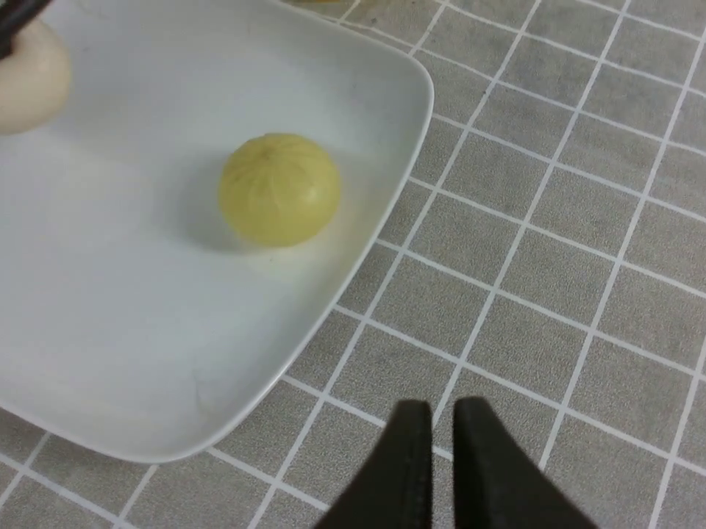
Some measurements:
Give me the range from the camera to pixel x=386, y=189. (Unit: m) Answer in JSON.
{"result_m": 0.325}
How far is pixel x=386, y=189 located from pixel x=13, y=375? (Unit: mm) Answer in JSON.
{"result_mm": 187}
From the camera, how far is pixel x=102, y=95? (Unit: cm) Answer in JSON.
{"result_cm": 37.9}
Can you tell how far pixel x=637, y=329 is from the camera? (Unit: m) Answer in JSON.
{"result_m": 0.301}
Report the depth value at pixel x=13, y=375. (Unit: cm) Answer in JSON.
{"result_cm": 31.0}
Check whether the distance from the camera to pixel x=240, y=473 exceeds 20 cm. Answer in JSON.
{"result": true}
